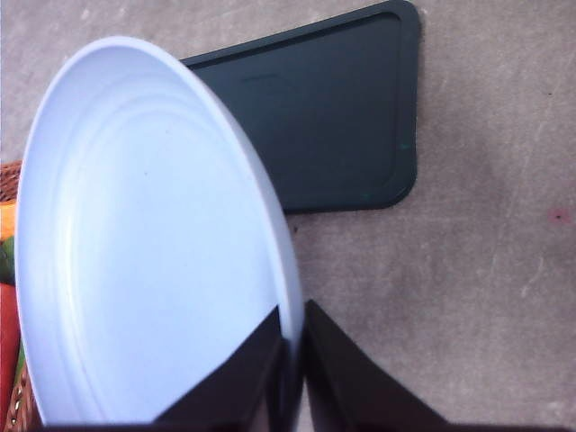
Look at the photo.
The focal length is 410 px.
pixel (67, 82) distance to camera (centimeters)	16.9
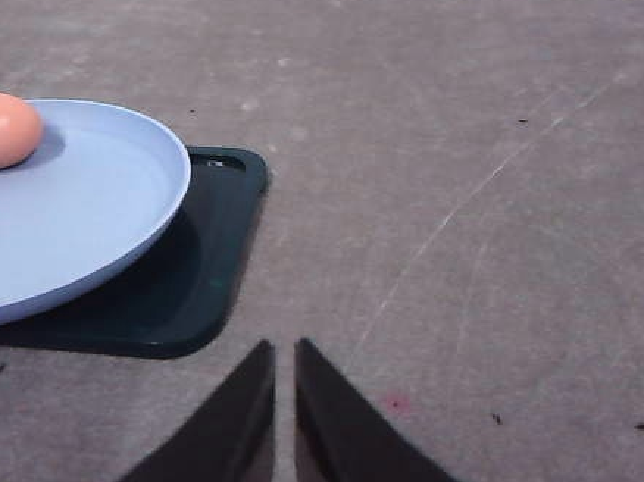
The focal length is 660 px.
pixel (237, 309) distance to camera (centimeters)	30.1
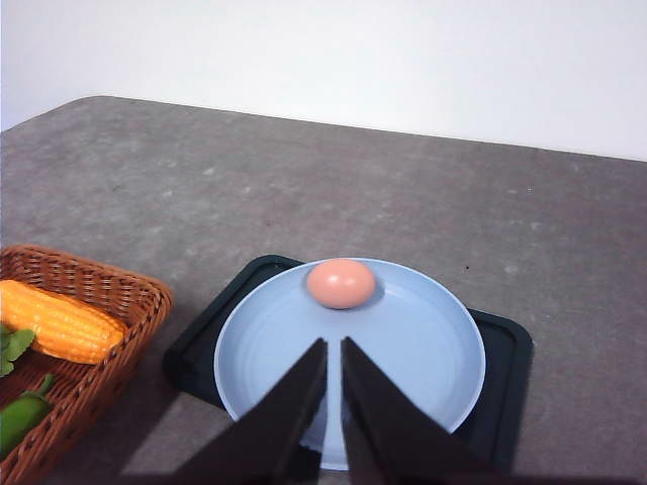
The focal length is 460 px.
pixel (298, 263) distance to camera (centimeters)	46.3
